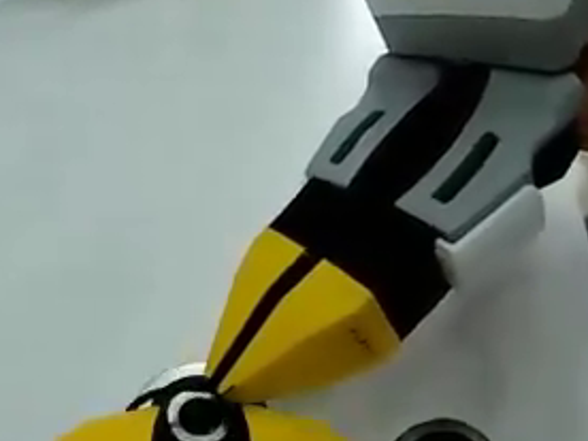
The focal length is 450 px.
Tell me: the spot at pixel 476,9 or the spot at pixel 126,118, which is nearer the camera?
The spot at pixel 476,9.
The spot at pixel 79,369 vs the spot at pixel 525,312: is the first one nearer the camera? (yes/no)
Yes
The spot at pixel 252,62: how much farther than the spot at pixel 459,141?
I'd say 24.9cm.
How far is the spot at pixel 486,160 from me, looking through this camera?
About 11.4cm.
